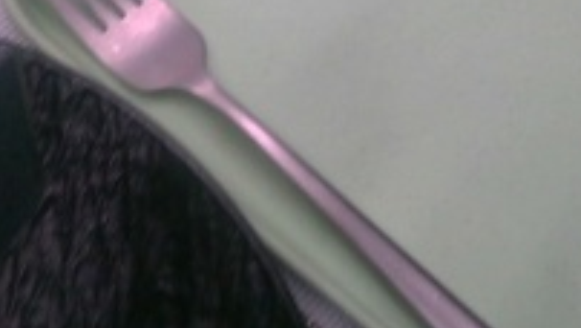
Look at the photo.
Q1. What depth would a depth sensor at the camera report for the fork at (274, 156)?
A1. 6.2 in

Q2. What depth would a depth sensor at the camera report for point (366, 199)?
A2. 6.2 in

Q3. What depth would a depth sensor at the camera report for point (484, 292)?
A3. 6.0 in

Q4. What depth would a depth sensor at the camera report for point (352, 10)?
A4. 6.8 in

Q5. What depth would a depth sensor at the camera report for point (568, 128)?
A5. 6.6 in

Q6. What depth would a depth sensor at the camera report for point (289, 4)?
A6. 6.7 in

Q7. How much distance separates the camera from point (266, 56)?
A7. 6.5 in

